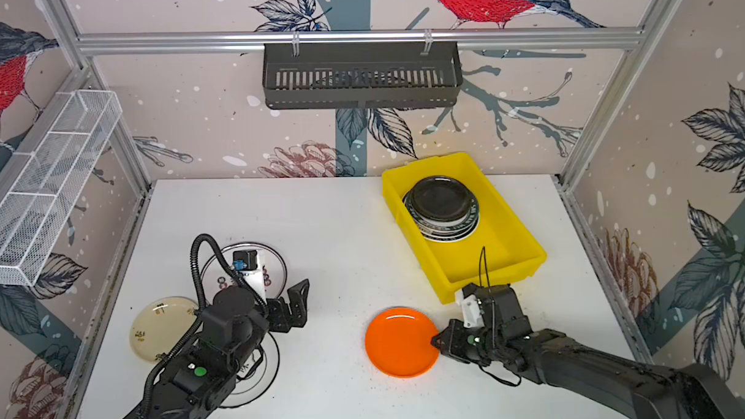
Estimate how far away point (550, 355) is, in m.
0.62
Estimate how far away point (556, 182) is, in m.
1.27
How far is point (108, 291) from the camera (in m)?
1.08
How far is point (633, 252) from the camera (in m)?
1.01
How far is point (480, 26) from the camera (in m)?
0.97
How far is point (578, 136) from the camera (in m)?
1.20
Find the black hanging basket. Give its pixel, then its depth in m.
(299, 75), 0.972 m
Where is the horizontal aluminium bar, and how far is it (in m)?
(635, 41), 0.961 m
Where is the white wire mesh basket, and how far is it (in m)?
(23, 225), 0.743 m
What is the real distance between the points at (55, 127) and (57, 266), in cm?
28.3
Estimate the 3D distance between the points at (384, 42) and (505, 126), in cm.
41.8
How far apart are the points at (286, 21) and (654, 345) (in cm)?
105.4
